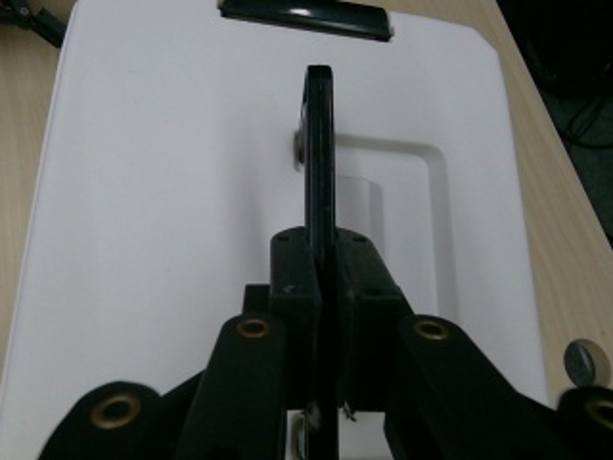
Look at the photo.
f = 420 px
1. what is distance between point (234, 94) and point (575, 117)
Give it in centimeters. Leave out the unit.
174.9
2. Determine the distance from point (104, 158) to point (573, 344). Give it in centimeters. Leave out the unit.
46.5
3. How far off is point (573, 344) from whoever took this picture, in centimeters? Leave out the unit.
42.7
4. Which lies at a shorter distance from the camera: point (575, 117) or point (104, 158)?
point (104, 158)
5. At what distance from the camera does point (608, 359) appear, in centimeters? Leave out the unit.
42.7
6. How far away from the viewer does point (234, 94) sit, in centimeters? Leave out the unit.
13.6
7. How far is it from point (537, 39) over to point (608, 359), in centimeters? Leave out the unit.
136.0
